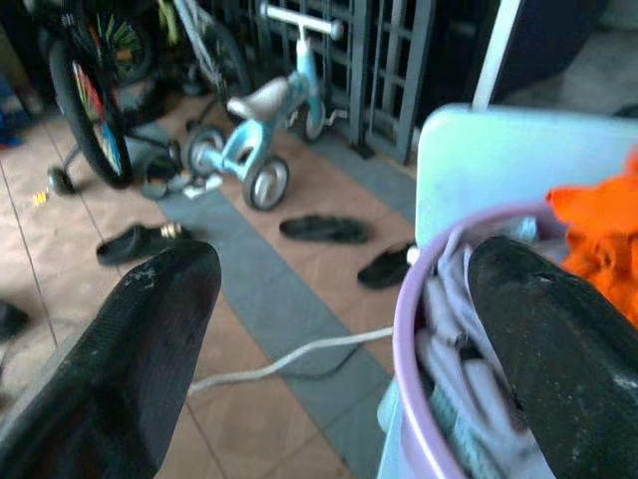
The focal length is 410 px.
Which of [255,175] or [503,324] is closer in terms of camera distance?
[503,324]

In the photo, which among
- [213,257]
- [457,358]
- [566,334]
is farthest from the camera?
[457,358]

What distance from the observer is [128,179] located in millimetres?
1268

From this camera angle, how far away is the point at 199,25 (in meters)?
1.41

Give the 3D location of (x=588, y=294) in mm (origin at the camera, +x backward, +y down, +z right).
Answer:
(-70, 10, 46)

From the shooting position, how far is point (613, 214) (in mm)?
282

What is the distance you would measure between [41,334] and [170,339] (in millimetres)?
1128

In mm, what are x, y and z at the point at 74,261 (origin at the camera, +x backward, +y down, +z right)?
(-1103, 63, -687)

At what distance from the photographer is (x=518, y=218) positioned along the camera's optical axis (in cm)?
36.2

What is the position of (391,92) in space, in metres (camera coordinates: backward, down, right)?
(-1.228, -0.448, 0.207)

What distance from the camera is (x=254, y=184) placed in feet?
3.67

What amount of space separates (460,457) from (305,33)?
3.998ft

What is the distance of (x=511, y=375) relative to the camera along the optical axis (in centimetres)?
8.5

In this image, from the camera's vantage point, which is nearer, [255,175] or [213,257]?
[213,257]

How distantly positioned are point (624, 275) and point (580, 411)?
0.25 metres

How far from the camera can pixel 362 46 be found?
1164 millimetres

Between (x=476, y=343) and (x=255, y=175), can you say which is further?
(x=255, y=175)

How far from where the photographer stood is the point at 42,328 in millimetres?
977

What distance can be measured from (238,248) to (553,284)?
1.09 metres

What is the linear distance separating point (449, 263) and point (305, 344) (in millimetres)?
674

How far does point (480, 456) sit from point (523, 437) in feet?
0.09

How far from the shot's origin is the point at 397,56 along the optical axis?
1148mm

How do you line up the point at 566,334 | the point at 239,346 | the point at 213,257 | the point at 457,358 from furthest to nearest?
the point at 239,346 → the point at 457,358 → the point at 213,257 → the point at 566,334
